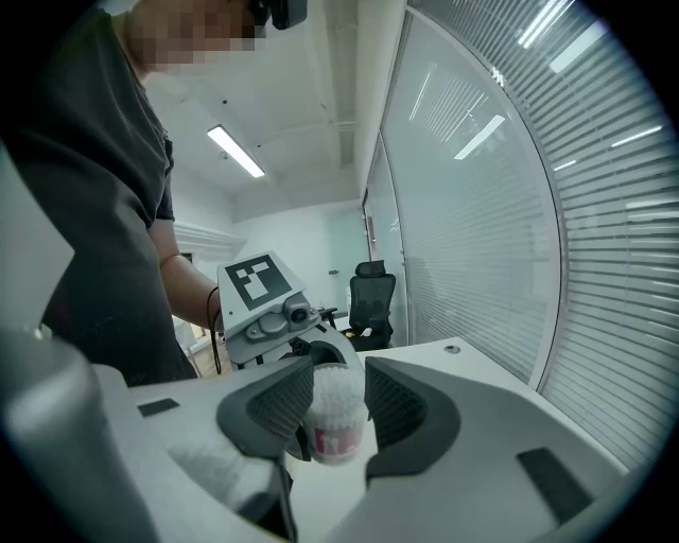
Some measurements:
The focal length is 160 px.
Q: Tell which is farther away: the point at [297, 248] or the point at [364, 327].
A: The point at [297, 248] is the more distant one.
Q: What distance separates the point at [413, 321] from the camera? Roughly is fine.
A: The camera is 1.2 meters from the point at [413, 321].
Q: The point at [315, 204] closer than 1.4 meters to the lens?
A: No.
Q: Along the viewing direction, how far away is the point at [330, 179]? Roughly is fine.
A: It's roughly 3.2 meters from the lens.
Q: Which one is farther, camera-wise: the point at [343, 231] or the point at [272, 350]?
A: The point at [343, 231] is more distant.
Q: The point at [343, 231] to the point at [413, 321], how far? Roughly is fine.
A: approx 2.5 meters
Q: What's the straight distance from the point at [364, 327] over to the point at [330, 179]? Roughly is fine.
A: I get 3.1 meters.
